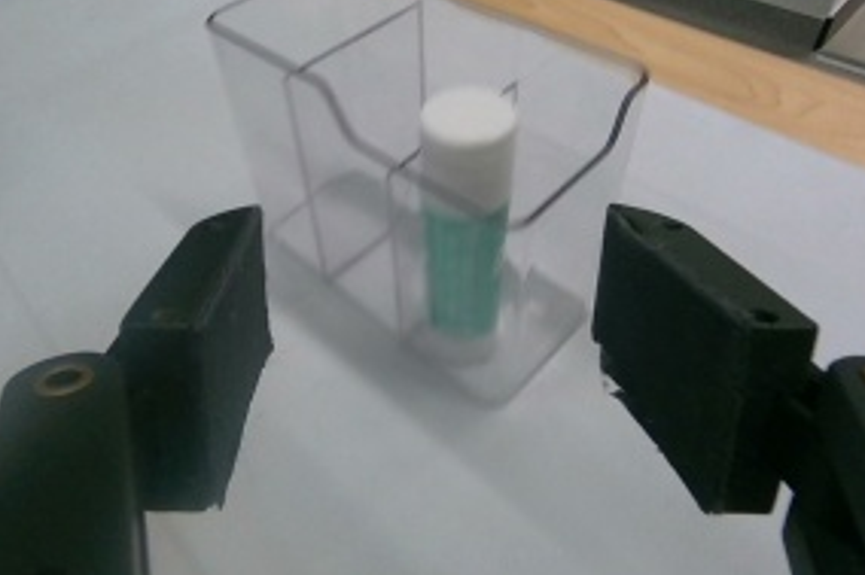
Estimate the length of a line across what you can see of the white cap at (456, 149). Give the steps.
True span ≈ 2.8 cm
Opposite edges: (421, 149), (513, 149)
Span in the image = 513 - 421 = 92 px
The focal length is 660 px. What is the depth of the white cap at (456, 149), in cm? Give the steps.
Depth = focal length · true span / span in the image = 660 · 2.8 / 92 = 20.1 cm
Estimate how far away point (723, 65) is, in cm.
38.4
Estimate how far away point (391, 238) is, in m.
0.204
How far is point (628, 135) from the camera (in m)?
0.189
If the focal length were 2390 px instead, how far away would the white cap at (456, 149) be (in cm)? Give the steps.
Depth = focal length · true span / span in the image = 2390 · 2.8 / 92 = 72.7 cm
